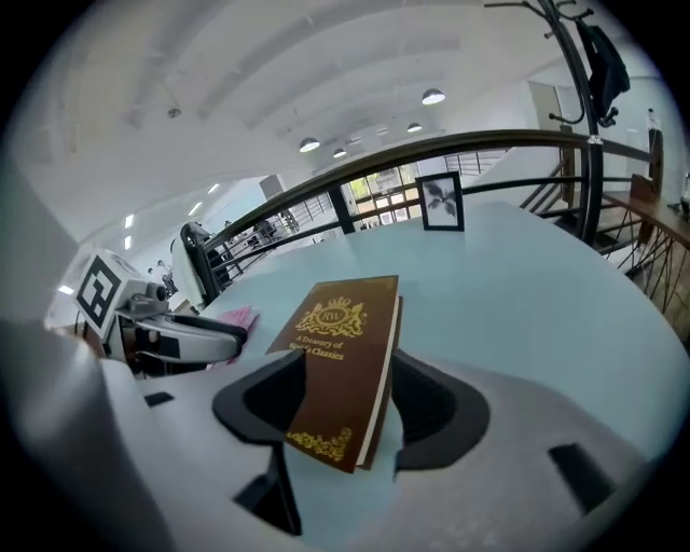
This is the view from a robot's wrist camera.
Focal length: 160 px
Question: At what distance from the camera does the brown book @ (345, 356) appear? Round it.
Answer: ~6 inches.

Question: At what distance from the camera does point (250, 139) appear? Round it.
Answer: ~129 inches.

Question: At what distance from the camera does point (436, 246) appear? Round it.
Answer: ~14 inches.

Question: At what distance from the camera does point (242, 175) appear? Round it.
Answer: ~129 inches.

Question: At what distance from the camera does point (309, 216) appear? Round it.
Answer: ~229 inches.

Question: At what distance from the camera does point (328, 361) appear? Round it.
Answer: ~6 inches.

